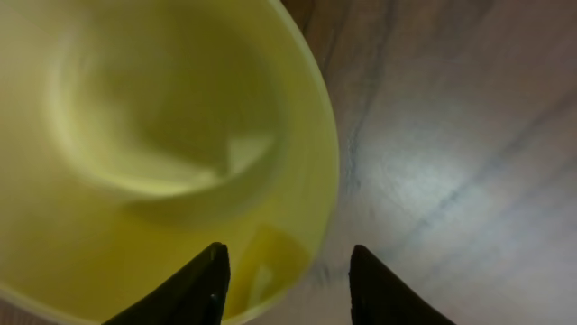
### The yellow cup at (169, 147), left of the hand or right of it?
Left.

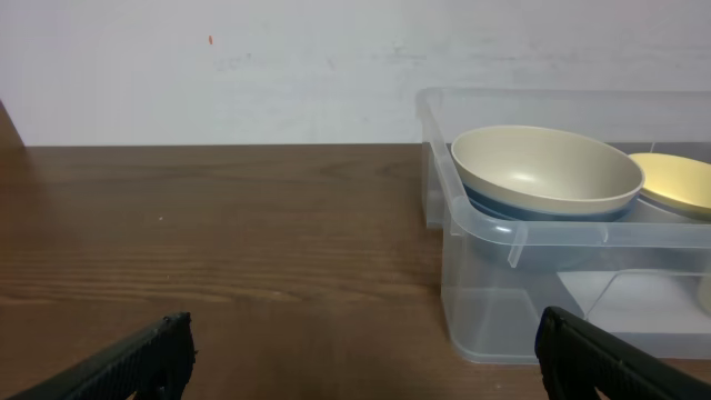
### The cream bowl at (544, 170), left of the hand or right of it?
Right.

